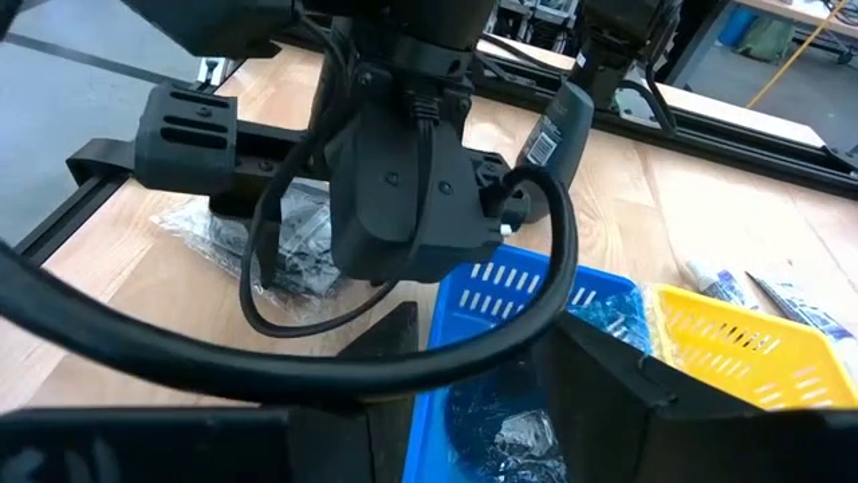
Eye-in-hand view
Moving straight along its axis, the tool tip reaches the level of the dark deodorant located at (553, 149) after 206 millimeters.
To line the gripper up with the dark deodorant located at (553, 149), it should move 73 millimeters to the right and 11 millimeters up.
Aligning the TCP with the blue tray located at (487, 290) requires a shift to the right.
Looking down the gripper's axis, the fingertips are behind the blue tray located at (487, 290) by 141 millimeters.
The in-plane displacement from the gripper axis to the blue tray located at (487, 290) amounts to 23 millimeters to the right and 64 millimeters down.
